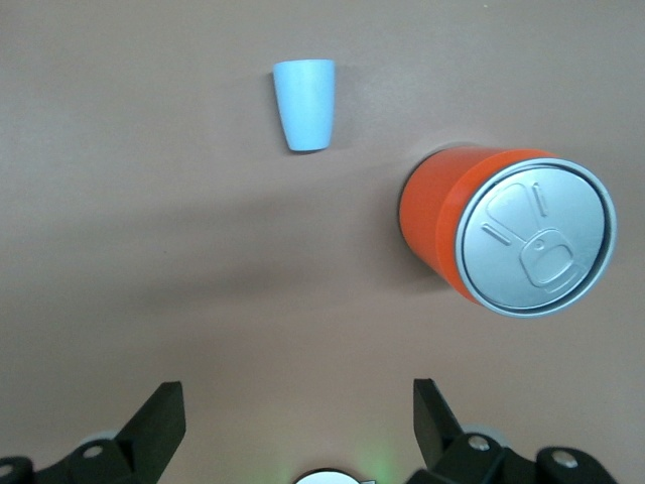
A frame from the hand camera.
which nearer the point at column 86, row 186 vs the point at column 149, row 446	the point at column 149, row 446
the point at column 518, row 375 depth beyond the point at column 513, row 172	28.9 cm
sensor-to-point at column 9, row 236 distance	55.5 cm
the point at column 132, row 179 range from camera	54.6 cm
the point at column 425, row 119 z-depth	54.8 cm
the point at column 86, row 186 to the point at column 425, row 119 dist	48.7 cm
